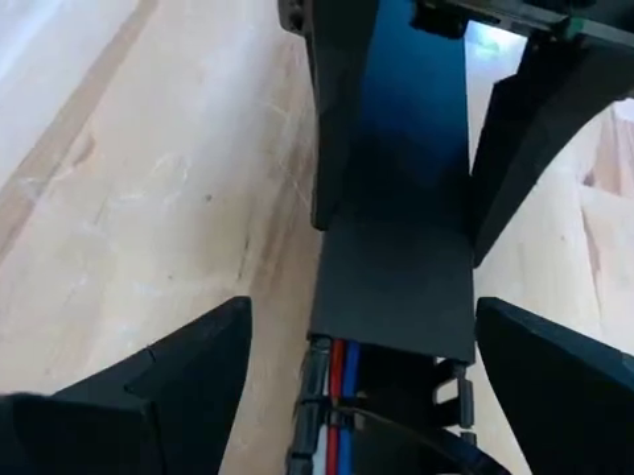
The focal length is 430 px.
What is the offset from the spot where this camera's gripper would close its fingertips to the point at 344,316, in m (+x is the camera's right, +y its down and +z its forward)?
(-0.001, 0.004, 0.022)

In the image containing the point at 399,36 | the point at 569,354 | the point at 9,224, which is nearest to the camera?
the point at 569,354

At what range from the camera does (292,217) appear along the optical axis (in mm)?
198

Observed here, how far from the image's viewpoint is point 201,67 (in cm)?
23.2

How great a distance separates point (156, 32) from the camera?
237 mm

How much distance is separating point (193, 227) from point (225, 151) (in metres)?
0.05

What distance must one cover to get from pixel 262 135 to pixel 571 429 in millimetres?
187

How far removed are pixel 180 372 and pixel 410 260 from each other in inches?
3.75

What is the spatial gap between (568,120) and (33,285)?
19.2 centimetres

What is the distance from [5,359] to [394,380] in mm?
127

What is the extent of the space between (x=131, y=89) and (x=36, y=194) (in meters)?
0.07

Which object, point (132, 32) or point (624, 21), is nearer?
point (624, 21)

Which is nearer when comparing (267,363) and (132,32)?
(267,363)

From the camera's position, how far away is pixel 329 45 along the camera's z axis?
0.423ft

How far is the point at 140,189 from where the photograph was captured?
0.18 m

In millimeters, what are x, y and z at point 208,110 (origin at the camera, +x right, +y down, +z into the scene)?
(-55, -65, 217)

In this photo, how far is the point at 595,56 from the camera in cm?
12.5

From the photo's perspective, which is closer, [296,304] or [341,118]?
[341,118]

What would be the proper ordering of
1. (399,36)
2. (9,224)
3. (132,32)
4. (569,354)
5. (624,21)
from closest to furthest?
(569,354) → (624,21) → (9,224) → (399,36) → (132,32)

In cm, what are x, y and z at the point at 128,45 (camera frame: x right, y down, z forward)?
(-10.1, -10.3, 22.7)

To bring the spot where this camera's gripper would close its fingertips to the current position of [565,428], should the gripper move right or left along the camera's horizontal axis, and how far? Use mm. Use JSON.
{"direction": "right", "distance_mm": 29}

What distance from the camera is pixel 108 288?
0.16 meters

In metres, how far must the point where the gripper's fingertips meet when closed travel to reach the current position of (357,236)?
0.04

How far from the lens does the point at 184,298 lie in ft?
0.54

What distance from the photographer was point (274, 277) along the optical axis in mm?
179

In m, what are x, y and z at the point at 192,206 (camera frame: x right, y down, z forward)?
(-0.055, -0.013, 0.186)

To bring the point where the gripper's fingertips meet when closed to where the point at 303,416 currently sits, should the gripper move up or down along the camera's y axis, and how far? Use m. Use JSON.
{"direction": "down", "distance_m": 0.032}
